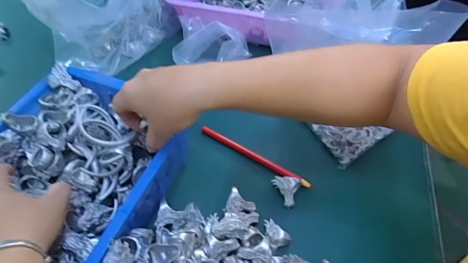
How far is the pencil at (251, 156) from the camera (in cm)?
44.0
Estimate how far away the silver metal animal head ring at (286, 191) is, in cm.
40.4
